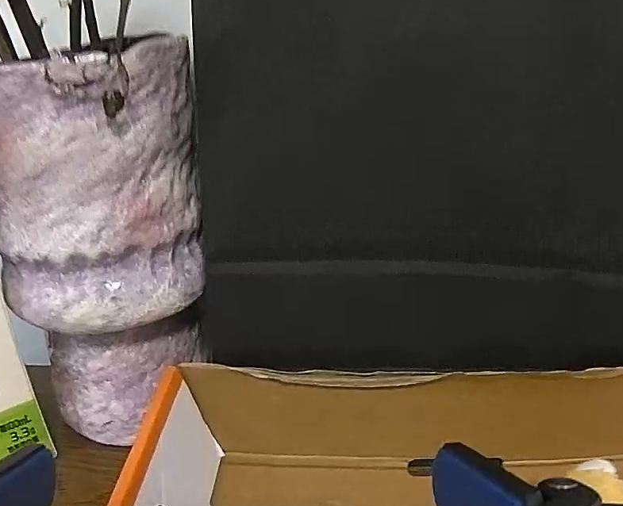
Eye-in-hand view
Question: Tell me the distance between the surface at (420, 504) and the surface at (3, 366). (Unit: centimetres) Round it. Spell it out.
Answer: Twenty-five centimetres.

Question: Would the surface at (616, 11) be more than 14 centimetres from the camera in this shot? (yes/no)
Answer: Yes.

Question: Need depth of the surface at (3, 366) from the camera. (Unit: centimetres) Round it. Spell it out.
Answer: Thirty centimetres.

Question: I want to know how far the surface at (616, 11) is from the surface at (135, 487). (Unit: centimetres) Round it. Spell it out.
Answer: Thirty-one centimetres.

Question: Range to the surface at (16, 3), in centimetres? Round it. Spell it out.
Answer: Twenty-four centimetres.

